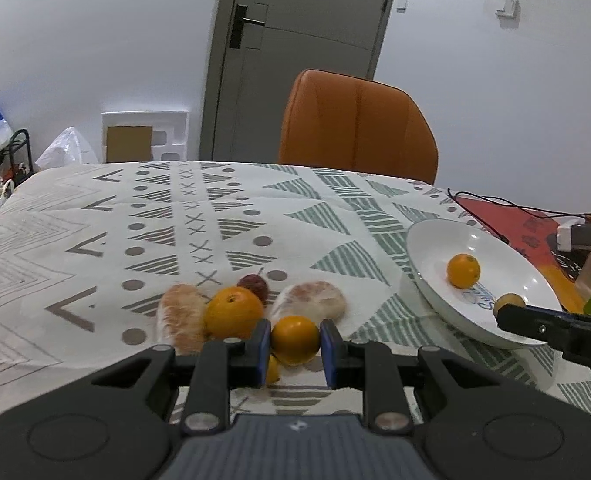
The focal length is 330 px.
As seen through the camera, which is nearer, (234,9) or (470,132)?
(470,132)

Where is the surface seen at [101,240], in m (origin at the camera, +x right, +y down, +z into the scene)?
(-0.189, -0.001, 0.275)

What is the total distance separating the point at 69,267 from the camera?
0.235 meters

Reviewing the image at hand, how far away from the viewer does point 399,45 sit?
1.382m

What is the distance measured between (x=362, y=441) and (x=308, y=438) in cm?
1.0

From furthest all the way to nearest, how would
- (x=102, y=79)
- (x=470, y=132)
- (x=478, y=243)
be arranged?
1. (x=102, y=79)
2. (x=470, y=132)
3. (x=478, y=243)

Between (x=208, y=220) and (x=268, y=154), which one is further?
(x=268, y=154)

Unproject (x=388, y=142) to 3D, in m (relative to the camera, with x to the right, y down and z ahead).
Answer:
(0.252, -0.266, 0.831)

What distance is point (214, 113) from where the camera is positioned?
60.15 inches

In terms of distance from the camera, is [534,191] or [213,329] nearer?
[213,329]

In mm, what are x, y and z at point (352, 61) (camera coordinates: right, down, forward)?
(307, -971, 1550)

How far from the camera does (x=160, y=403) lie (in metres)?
0.071

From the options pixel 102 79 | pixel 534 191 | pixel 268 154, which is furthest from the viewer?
pixel 268 154

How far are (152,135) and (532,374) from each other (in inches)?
66.89

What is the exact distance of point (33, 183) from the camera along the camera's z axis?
34.5 cm

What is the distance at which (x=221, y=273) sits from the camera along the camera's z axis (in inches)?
10.58

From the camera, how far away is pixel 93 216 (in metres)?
0.305

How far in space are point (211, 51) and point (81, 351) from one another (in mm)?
1554

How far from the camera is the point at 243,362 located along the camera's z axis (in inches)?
3.79

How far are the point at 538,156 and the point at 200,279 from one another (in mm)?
1006

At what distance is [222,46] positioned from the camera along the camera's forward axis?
4.403ft

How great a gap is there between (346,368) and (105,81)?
5.618ft

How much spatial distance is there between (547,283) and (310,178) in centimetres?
36.8
